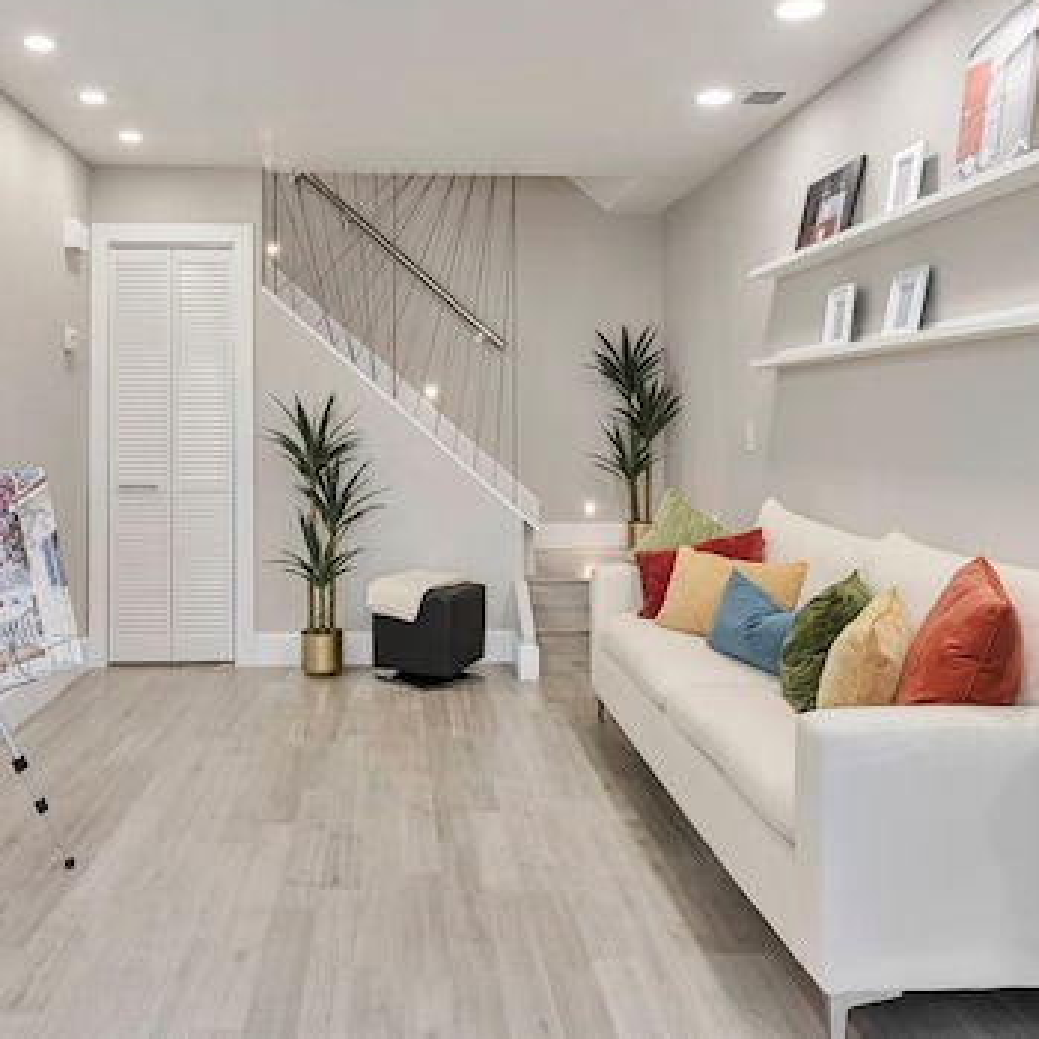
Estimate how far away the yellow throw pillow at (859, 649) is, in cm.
257.8
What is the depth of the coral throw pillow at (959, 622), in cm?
231.4
